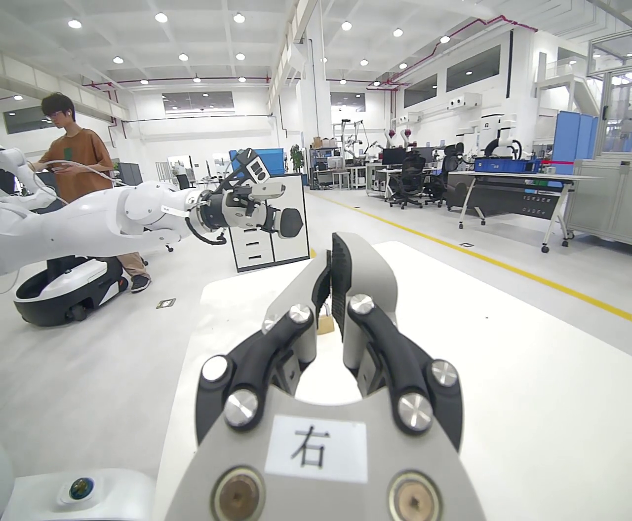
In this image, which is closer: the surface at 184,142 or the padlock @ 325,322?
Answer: padlock @ 325,322
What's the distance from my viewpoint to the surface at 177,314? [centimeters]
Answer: 168.2
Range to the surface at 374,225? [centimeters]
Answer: 345.2
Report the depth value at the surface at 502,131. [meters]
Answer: 3.205
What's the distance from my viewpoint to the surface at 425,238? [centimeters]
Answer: 287.6
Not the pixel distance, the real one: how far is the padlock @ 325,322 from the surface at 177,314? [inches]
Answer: 67.7
